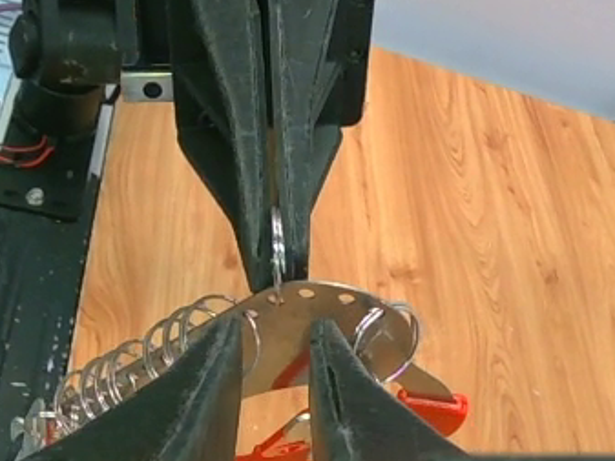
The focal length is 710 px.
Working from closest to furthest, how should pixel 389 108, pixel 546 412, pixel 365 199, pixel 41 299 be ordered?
pixel 41 299
pixel 546 412
pixel 365 199
pixel 389 108

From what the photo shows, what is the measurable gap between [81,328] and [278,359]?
38.4 cm

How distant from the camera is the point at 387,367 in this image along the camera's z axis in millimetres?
169

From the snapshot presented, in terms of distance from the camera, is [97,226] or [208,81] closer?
[208,81]

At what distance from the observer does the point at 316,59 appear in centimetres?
17.4

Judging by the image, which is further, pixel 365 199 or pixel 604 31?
pixel 604 31

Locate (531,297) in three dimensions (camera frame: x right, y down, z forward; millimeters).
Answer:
(226, 68, 716)

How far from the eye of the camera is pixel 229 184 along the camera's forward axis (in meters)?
0.20

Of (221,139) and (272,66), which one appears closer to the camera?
(272,66)

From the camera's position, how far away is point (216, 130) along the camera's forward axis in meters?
0.21

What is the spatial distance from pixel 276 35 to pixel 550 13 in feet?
2.68

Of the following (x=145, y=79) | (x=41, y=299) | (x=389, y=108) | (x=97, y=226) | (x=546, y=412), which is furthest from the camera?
(x=389, y=108)

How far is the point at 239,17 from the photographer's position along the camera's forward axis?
0.17 metres

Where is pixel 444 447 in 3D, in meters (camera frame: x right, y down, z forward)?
(0.016, 0.026, 0.084)

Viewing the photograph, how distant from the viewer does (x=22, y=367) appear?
0.48 metres

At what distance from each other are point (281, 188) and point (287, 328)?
0.03 m

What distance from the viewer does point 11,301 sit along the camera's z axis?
0.50 m

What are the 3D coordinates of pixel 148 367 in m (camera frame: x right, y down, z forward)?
(-0.041, 0.035, 0.183)

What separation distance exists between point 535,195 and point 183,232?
0.42 metres

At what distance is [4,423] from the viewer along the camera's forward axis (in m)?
0.46

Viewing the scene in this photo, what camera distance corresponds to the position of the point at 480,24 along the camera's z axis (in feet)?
2.97

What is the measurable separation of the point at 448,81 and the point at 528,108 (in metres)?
0.12

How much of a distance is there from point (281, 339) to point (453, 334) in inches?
19.99
